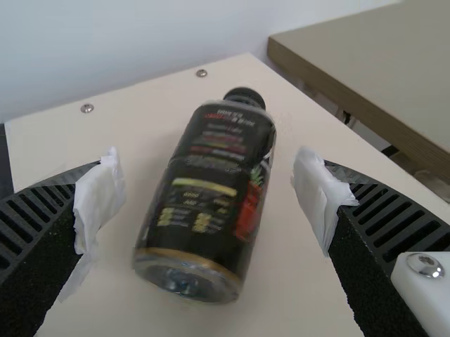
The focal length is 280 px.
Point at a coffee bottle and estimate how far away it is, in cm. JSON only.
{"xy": [204, 190], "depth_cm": 14.2}
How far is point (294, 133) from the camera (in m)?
0.27
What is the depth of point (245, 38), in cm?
40.9
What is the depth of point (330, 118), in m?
0.29
